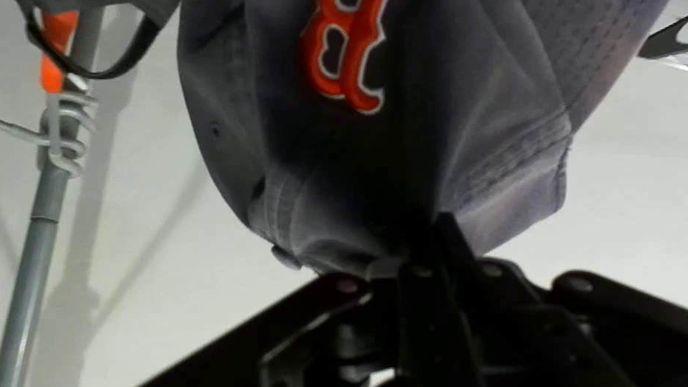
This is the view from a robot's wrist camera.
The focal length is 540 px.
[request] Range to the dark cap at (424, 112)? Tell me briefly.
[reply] Estimated at 148 mm.
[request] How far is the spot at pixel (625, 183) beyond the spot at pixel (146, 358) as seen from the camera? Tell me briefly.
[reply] Approximately 207 mm.
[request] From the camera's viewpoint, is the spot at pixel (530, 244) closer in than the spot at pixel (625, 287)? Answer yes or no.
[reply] No
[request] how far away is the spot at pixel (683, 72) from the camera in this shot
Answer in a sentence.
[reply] It's about 981 mm away.
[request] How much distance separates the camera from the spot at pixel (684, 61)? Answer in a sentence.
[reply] The spot at pixel (684, 61) sits about 634 mm away.
